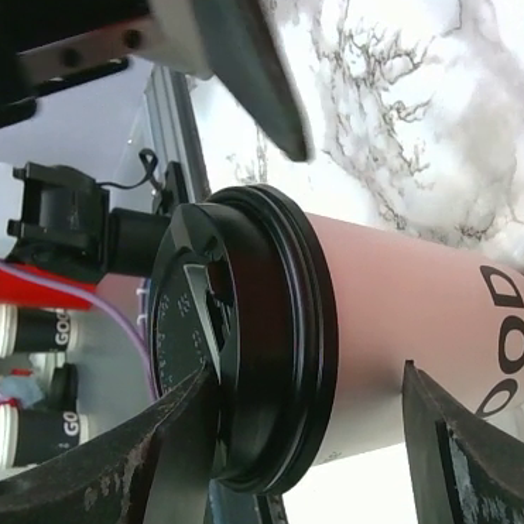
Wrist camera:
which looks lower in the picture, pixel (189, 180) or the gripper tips the gripper tips
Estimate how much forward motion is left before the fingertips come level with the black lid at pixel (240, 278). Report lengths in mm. 9mm
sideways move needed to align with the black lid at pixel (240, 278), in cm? left by 1.6cm
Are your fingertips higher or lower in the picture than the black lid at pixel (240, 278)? lower
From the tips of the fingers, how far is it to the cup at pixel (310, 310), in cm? 2.6cm
